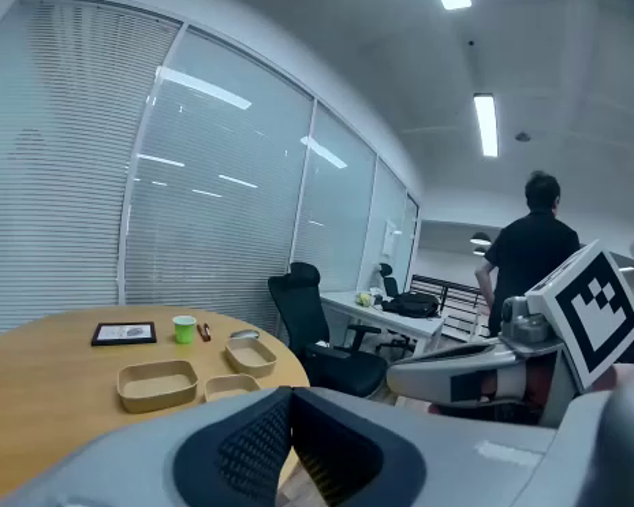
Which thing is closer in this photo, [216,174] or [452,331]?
[216,174]

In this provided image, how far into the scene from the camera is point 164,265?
2.981 feet

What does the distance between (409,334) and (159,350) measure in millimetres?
1310

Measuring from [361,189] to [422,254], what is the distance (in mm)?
2736

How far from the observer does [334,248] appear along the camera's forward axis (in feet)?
6.464

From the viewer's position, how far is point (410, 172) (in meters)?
3.344

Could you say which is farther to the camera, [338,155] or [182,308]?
[338,155]

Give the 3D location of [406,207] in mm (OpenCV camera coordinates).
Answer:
(1479, -787, 3378)

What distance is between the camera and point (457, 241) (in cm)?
381.7

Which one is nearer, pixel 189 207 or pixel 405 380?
pixel 405 380

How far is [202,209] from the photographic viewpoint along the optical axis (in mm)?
1048

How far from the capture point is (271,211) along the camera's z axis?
1.397m

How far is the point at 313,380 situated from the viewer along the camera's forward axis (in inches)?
40.53

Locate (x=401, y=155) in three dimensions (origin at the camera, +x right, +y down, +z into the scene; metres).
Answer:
(1.273, -1.494, 2.997)

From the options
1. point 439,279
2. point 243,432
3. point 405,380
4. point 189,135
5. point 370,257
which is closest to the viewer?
point 243,432

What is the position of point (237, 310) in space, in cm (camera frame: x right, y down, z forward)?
(-52.8, 37.5, 125.8)

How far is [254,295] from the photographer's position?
4.452 ft

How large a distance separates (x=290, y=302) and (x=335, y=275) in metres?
0.820

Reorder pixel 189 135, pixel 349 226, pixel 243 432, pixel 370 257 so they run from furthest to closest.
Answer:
pixel 370 257
pixel 349 226
pixel 189 135
pixel 243 432

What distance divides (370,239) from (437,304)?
3.764ft

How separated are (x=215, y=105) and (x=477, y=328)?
14.543 feet

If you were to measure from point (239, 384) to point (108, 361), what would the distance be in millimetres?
365

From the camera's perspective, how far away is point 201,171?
1.019 meters
